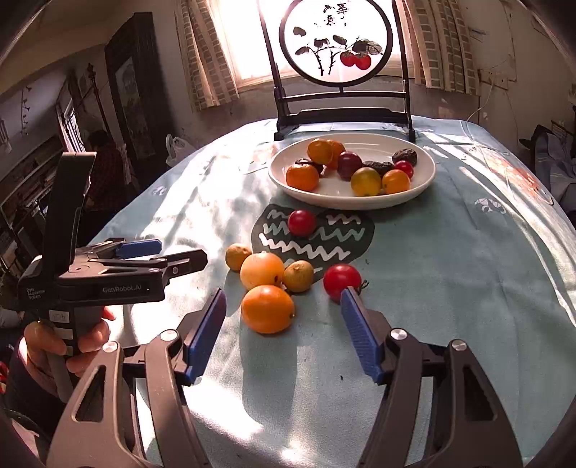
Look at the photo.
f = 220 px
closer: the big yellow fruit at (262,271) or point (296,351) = point (296,351)
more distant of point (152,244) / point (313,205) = point (313,205)
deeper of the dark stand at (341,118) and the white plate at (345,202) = dark stand
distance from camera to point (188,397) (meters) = 0.126
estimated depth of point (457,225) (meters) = 0.203
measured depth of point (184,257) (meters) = 0.165
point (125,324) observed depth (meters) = 0.188
